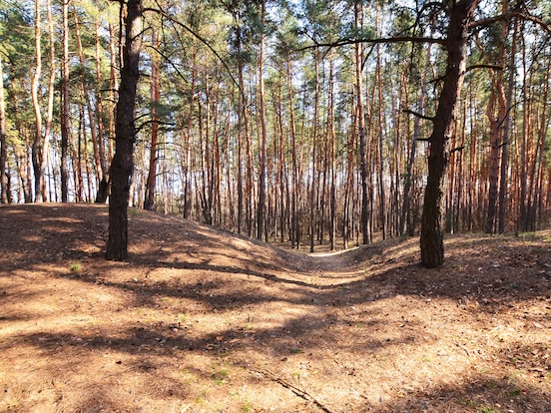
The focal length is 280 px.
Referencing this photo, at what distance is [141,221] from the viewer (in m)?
9.46

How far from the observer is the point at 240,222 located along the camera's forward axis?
19156 mm

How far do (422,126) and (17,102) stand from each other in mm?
32911

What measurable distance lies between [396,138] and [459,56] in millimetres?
16303

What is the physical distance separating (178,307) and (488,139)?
25494 millimetres

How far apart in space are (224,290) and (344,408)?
12.5ft

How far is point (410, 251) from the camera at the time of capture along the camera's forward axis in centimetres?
890

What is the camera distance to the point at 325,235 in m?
36.7

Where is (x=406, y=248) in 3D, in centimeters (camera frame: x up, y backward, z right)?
(-150, -964, 468)

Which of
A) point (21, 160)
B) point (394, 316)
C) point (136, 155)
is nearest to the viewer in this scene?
point (394, 316)

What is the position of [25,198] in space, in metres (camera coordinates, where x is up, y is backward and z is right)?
(0.74, -25.20, -21.61)

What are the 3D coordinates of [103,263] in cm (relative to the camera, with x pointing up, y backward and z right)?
(-133, -664, -397)

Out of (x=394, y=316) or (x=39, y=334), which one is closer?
(x=39, y=334)

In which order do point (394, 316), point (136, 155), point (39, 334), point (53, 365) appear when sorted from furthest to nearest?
1. point (136, 155)
2. point (394, 316)
3. point (39, 334)
4. point (53, 365)

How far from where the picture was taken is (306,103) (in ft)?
76.3

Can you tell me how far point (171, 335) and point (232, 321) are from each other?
3.62ft

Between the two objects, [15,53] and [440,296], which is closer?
[440,296]

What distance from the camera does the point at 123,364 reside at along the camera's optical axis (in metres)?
3.54

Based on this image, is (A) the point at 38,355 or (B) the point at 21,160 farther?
(B) the point at 21,160

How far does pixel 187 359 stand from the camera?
388 cm

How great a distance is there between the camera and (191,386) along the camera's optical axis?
334cm

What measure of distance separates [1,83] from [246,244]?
565 inches

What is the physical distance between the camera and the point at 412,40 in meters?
5.65
